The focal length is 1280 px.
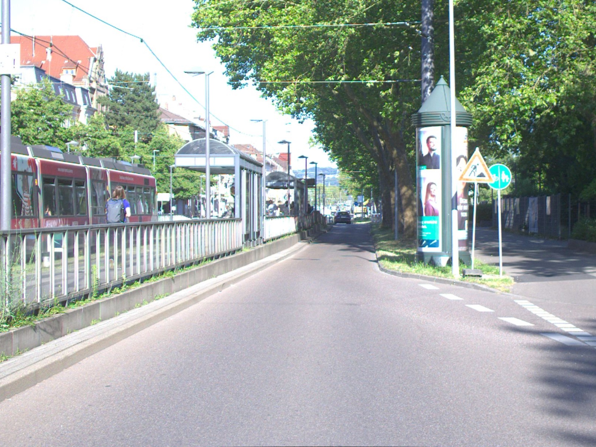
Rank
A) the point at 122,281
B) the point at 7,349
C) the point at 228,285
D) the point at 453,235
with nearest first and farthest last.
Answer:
1. the point at 7,349
2. the point at 122,281
3. the point at 228,285
4. the point at 453,235

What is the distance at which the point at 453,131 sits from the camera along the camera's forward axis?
3519cm

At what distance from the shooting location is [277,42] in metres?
61.3

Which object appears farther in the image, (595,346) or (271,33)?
(271,33)

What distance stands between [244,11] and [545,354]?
1560 inches

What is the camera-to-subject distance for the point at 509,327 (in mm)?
19061

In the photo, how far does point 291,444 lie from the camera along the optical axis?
9.01 meters

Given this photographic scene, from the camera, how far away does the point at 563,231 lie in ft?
190

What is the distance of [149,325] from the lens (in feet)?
56.6

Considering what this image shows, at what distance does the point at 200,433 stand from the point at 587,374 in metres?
5.27

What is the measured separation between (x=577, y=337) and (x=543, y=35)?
23.1 meters

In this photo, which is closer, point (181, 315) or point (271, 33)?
point (181, 315)

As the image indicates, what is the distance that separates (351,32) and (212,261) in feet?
74.9

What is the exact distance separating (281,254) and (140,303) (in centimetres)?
2689

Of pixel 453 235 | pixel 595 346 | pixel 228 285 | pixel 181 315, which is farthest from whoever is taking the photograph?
pixel 453 235

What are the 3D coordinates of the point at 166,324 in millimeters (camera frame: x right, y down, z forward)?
(-1815, 1386, 17667)

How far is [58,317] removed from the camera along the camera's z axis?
13883 millimetres

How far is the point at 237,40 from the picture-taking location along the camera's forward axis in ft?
193

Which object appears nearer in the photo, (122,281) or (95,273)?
(95,273)

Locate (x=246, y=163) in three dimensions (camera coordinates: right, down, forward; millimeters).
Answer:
(-1470, -1689, 36028)

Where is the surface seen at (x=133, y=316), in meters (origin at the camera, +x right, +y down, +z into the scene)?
(-2.27, 1.27, 17.67)

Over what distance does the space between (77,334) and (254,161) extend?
74.2 feet

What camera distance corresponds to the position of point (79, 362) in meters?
13.0
